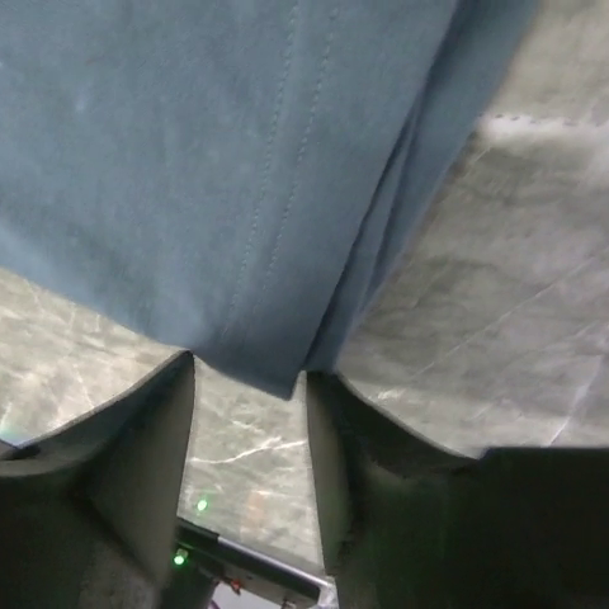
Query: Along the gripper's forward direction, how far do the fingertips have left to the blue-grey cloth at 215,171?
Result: 10mm.
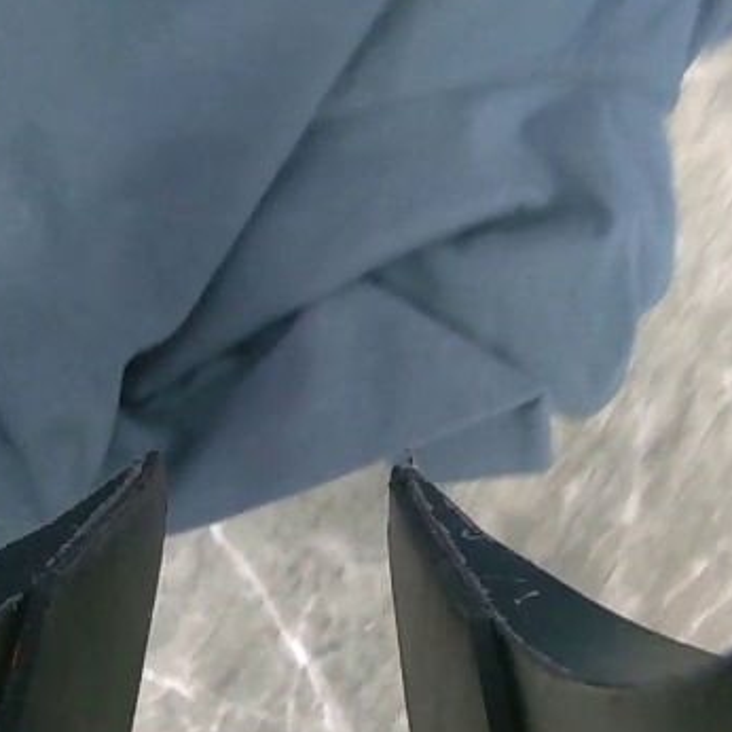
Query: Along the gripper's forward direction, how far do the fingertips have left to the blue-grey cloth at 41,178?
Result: 78mm.
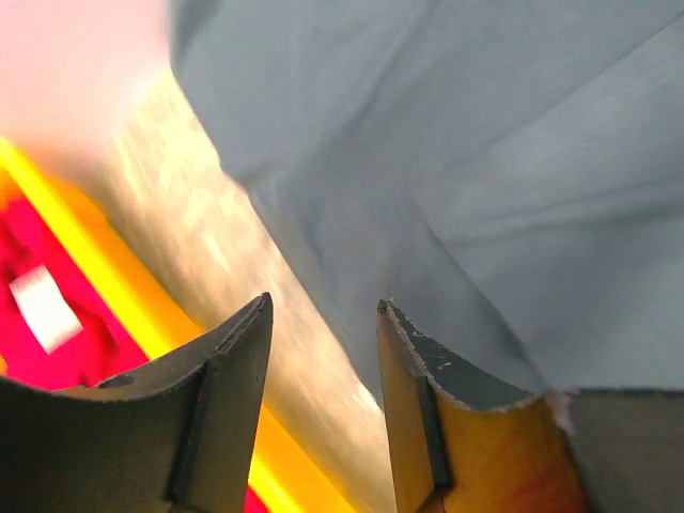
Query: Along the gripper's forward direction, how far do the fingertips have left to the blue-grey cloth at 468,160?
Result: 113mm.
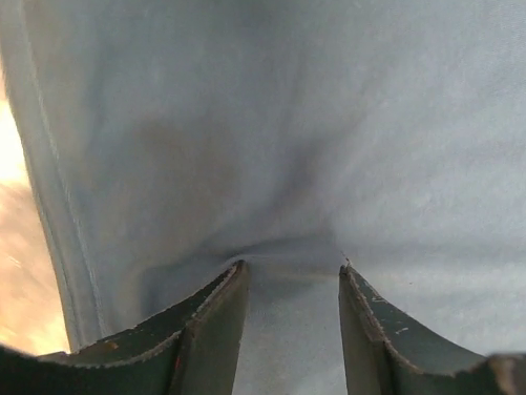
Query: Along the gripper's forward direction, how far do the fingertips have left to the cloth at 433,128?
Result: 53mm.
